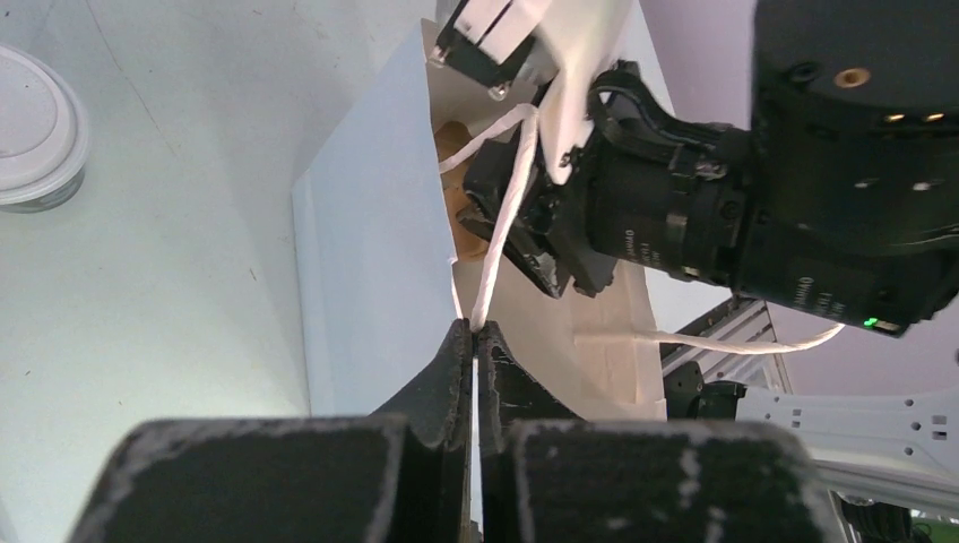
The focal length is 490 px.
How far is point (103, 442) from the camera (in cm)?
33.5
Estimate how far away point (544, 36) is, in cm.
12.6
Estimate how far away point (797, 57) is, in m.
0.092
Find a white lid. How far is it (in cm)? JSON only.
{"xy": [44, 125], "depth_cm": 26.3}
